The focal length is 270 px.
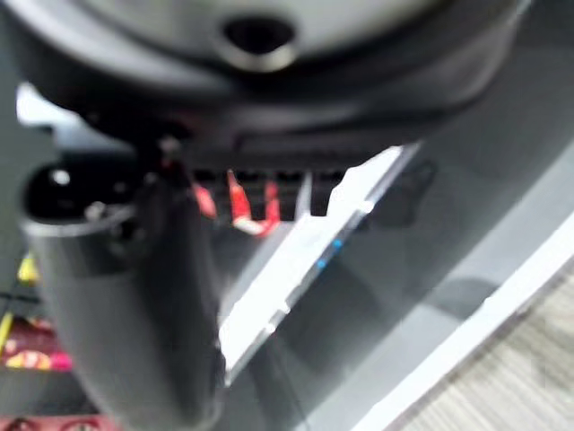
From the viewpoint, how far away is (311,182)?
0.302 feet

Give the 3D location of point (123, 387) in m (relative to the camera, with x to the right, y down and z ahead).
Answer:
(-0.040, 0.040, 0.066)

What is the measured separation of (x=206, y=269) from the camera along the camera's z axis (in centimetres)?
7.8

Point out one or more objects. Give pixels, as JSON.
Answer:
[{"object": "red can", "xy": [247, 206]}]

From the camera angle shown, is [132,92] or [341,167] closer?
[132,92]

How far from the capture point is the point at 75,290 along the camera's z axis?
52 mm

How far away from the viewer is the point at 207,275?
0.258 ft

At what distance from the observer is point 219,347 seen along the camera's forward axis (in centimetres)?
9.1

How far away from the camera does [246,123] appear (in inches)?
1.91

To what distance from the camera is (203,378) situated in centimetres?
7.9

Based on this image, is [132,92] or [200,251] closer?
[132,92]

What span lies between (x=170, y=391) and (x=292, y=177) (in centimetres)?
7.3

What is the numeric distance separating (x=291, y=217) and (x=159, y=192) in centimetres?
7.2

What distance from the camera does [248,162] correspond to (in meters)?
0.07

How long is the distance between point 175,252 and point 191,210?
11 millimetres

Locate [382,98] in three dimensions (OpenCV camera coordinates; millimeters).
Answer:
(16, -21, 46)

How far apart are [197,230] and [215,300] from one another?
27 millimetres

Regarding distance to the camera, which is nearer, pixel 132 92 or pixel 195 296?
pixel 132 92
